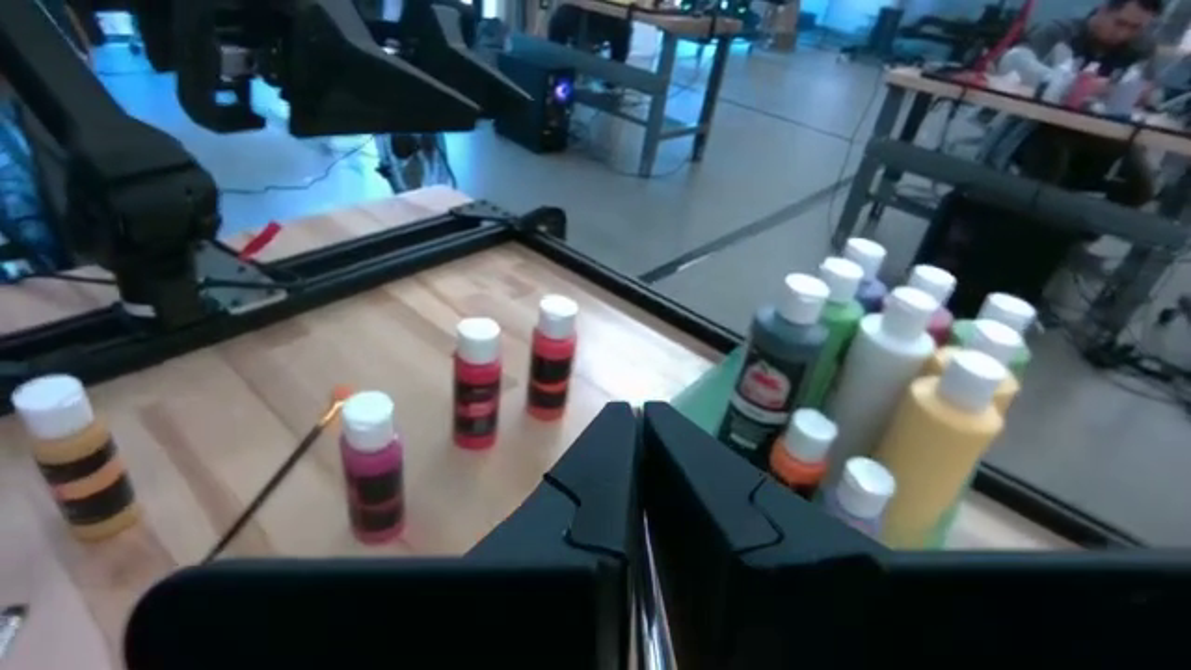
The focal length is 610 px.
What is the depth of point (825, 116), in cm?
485.3
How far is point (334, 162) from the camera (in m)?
2.964
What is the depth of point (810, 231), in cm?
313.7
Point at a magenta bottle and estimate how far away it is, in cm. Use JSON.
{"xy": [369, 445], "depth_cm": 32.9}
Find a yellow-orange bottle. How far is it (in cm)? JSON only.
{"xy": [950, 421], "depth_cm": 32.8}
